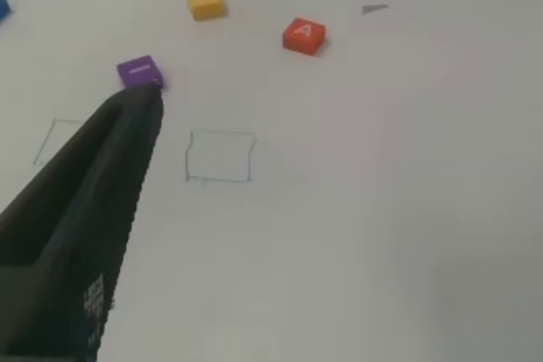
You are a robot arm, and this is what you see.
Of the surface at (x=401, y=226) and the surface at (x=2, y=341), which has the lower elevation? surface at (x=401, y=226)
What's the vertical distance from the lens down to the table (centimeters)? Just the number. 30.8
